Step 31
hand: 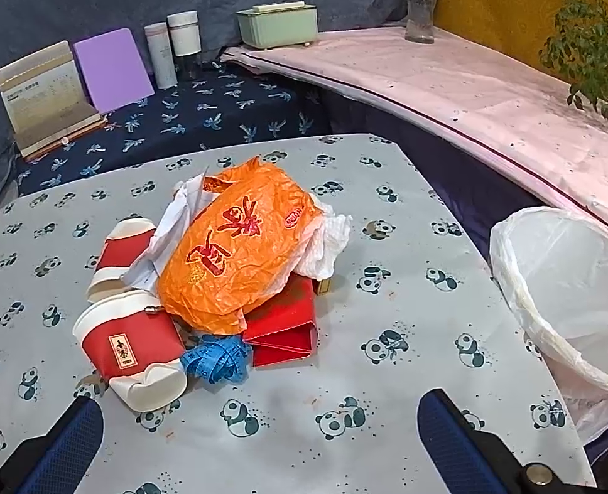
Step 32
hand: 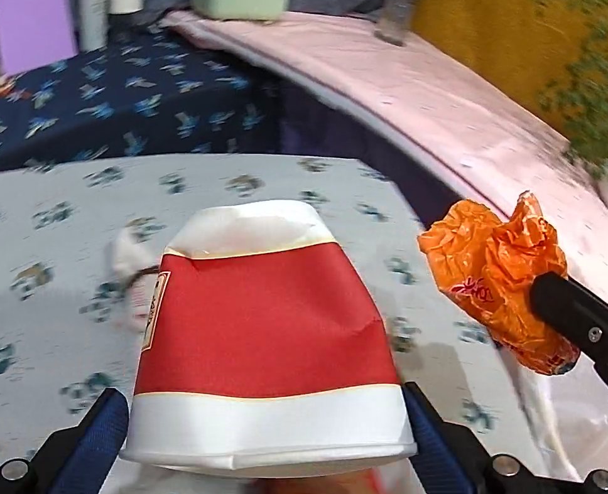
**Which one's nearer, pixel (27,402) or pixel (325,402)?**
Pixel (325,402)

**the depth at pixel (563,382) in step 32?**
Roughly 41.8 cm

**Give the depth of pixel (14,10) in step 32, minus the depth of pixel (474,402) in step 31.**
24.6 cm

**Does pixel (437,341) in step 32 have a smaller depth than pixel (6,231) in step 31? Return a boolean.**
True

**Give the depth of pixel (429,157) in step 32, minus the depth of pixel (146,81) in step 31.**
-41.4 cm

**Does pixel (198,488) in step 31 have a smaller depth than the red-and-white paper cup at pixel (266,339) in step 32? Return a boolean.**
False

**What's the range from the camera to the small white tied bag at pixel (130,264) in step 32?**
Roughly 24.3 cm

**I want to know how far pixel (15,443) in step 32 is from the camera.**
Roughly 16.0 cm

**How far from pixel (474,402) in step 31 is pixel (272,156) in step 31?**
Roughly 41.0 cm

